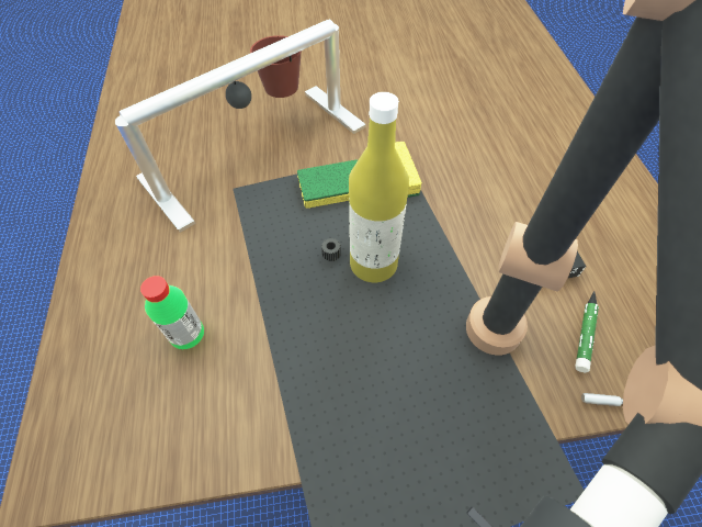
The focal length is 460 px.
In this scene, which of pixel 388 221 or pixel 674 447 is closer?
pixel 674 447

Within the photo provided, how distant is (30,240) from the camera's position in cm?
180.9

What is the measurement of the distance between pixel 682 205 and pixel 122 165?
2.845ft

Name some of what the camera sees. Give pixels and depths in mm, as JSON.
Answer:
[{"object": "sponge", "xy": [325, 183], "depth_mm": 788}, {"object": "marker", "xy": [587, 335], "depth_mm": 635}, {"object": "bottle", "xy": [171, 313], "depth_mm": 570}]

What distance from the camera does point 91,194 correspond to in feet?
2.659

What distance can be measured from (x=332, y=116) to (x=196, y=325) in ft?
1.677

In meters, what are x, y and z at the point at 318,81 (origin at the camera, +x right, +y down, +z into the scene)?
(-0.070, -0.395, 0.990)

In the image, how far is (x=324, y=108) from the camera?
0.929 meters

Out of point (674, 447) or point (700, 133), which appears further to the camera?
point (674, 447)

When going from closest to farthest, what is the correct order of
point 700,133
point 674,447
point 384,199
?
point 700,133
point 674,447
point 384,199

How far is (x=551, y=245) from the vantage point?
1.456ft

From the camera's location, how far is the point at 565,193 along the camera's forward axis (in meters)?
0.388

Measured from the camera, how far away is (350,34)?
1.093m

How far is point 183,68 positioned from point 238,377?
0.746 m

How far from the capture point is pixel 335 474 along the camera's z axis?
553 millimetres

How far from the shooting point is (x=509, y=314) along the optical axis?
1.868 feet

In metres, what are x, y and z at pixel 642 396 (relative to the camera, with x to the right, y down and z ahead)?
(0.200, 0.092, 0.313)

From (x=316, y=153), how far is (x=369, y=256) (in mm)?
310
